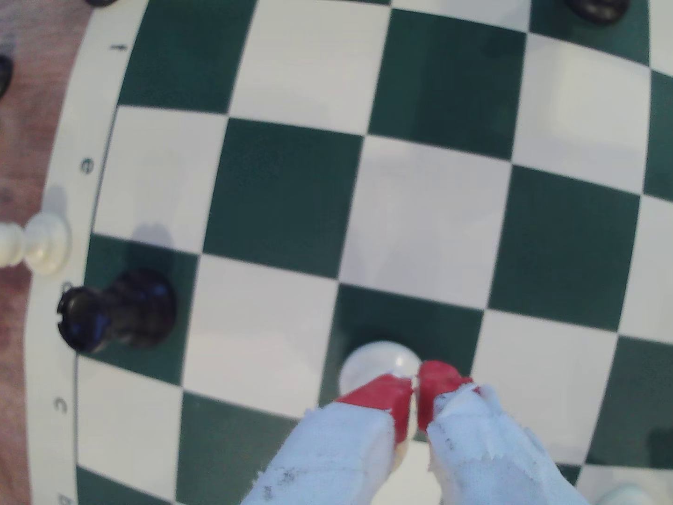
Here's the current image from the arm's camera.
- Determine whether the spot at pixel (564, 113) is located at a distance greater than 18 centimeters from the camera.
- no
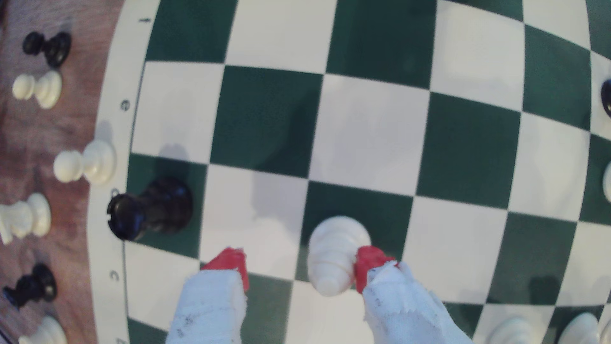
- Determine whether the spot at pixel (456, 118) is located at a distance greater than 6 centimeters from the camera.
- yes
